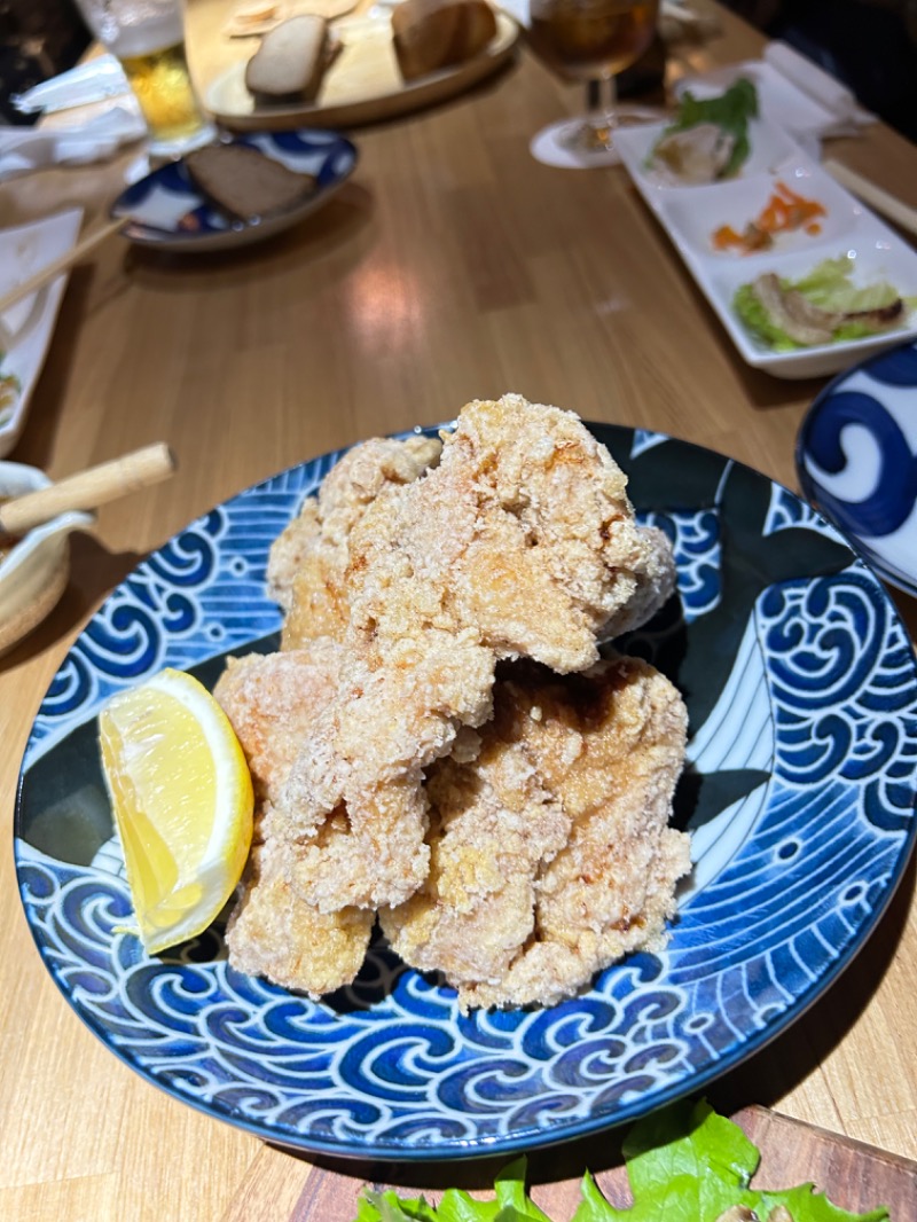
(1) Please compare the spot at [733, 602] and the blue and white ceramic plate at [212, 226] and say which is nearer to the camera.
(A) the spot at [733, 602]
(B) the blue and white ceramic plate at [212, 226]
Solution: (A) the spot at [733, 602]
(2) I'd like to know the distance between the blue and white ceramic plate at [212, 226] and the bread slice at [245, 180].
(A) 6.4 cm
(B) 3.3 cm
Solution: (B) 3.3 cm
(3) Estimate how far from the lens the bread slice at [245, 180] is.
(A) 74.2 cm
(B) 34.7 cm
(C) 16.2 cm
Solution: (A) 74.2 cm
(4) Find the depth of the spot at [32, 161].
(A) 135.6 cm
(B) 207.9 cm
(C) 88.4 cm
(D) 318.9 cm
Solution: (C) 88.4 cm
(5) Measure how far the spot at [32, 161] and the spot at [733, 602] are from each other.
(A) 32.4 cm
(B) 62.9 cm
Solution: (B) 62.9 cm
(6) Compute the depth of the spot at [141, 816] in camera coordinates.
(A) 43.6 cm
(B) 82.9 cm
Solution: (A) 43.6 cm
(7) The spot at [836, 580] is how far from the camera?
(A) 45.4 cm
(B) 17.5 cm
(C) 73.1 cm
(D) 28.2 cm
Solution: (A) 45.4 cm
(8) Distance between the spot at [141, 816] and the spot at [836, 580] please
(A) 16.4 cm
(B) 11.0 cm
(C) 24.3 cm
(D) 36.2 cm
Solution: (C) 24.3 cm
